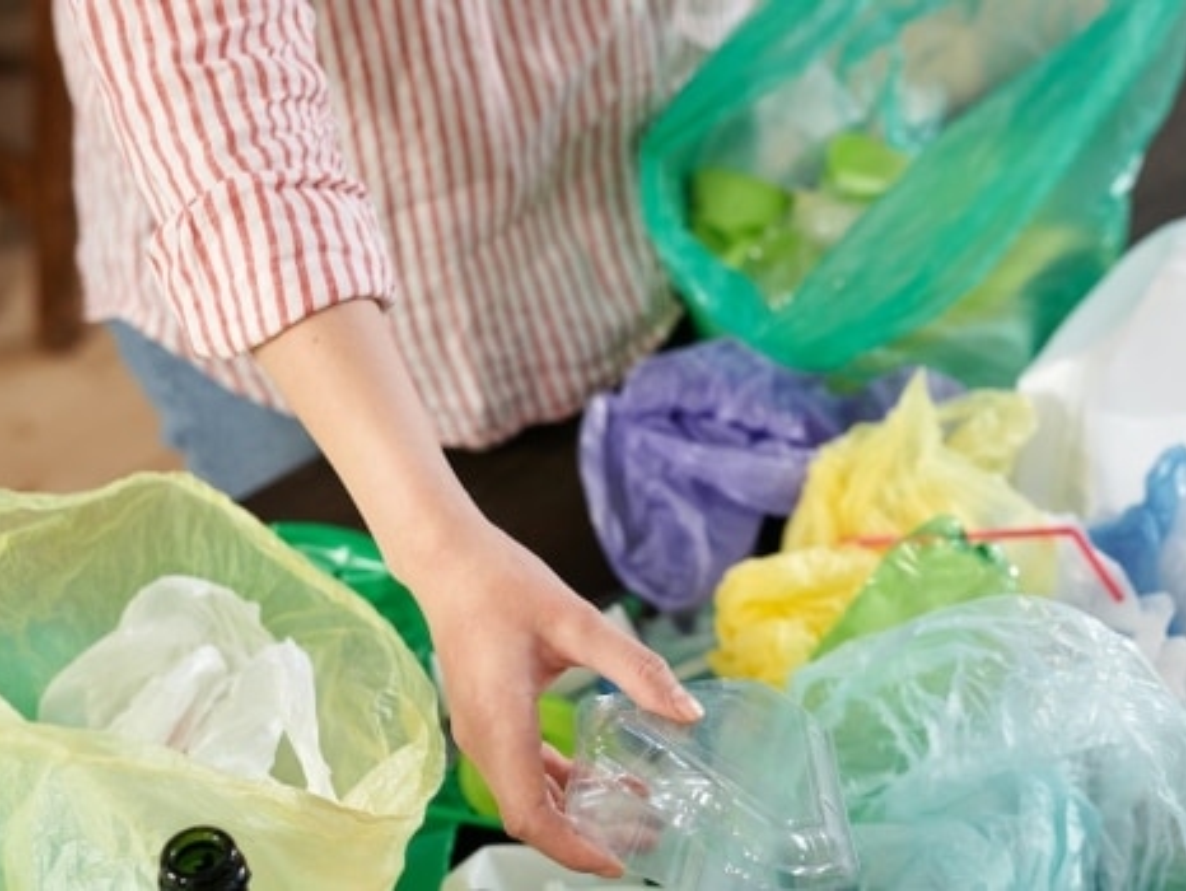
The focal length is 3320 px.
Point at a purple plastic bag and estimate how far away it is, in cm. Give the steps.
Position in the image: (708, 462)
Opposite edges: (596, 538), (937, 375)
Apparent size = sqrt((937 - 596)**2 + (538 - 375)**2) = 378 px
Real size ~ 20.8 cm
Distance from the camera = focal length * real size / apparent size = 3320 * 20.8 / 378 = 182.7 cm
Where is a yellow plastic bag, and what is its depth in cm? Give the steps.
Position in the image: (874, 520)
Opposite edges: (711, 655), (1026, 400)
Apparent size = sqrt((1026 - 711)**2 + (655 - 400)**2) = 405 px
Real size ~ 21.2 cm
Distance from the camera = focal length * real size / apparent size = 3320 * 21.2 / 405 = 173.8 cm
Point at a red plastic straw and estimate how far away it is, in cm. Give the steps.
Position in the image: (1016, 535)
Opposite edges: (853, 538), (1105, 563)
Apparent size = sqrt((1105 - 853)**2 + (563 - 538)**2) = 253 px
Real size ~ 12.9 cm
Distance from the camera = focal length * real size / apparent size = 3320 * 12.9 / 253 = 169.3 cm
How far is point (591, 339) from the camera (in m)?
1.950
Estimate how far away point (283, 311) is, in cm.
154.6
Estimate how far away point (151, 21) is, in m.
1.588
